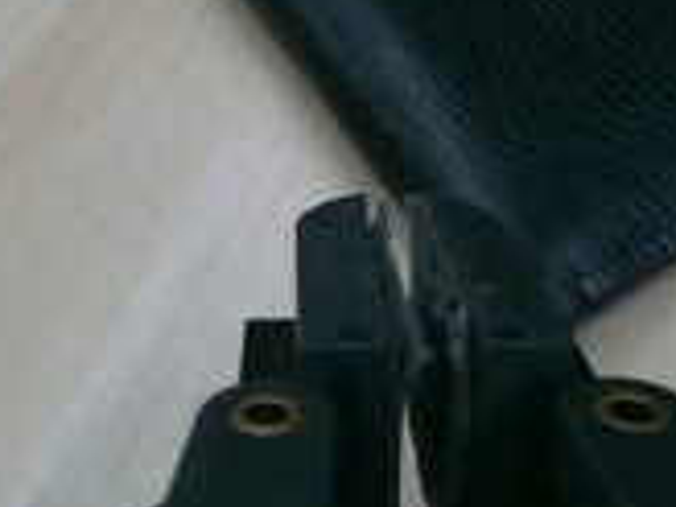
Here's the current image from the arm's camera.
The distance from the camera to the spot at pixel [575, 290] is 13.6 centimetres.
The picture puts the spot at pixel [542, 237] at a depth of 13.9 centimetres.
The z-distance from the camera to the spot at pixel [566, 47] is 15.4 centimetres.
